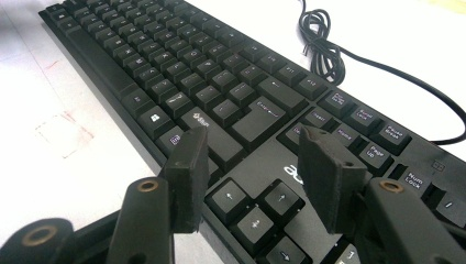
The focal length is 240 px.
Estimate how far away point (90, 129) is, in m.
0.176
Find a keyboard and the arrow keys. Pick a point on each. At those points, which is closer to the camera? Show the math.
Keyboard: at (165, 54), depth ≈ 19.5 cm
Arrow keys: at (230, 197), depth ≈ 12.3 cm
Depths: 12.3 < 19.5
Answer: arrow keys
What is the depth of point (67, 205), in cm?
14.1
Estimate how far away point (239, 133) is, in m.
0.145
